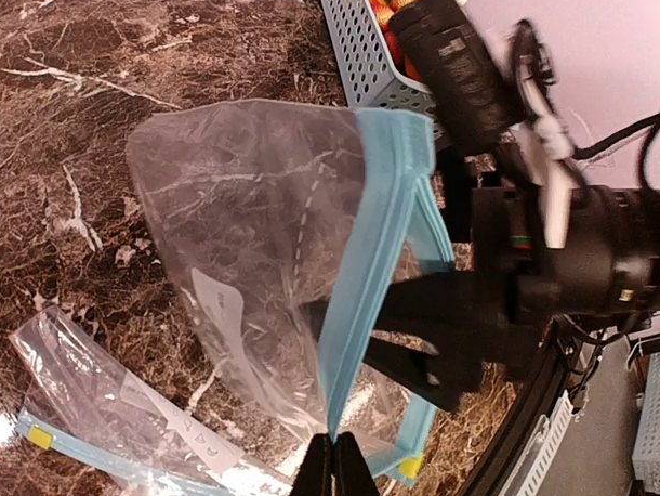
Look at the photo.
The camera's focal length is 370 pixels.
Could you check which is nearer to the camera, point (563,352) or point (578,286)? Use a full sentence.
Between point (563,352) and point (578,286), the one closer to the camera is point (578,286).

I want the one farther from the camera, point (591,430) or point (456,112). Use a full sentence.
Between point (591,430) and point (456,112), the more distant from the lens is point (591,430).

Work out how far point (47,296) is from the camera's viewpoint. (in centimetres) Use a full sentence.
The distance between the lens and point (47,296) is 18.4 cm.

How far does point (95,397) lie from the point of view of this shot, in centimetres? Use a full sentence.
The estimated depth of point (95,397) from the camera is 17.8 cm.

Next, the distance between point (578,286) and point (591,430). (in centimetres) Use a full sentence.
Between point (578,286) and point (591,430), the distance is 52.1 cm.

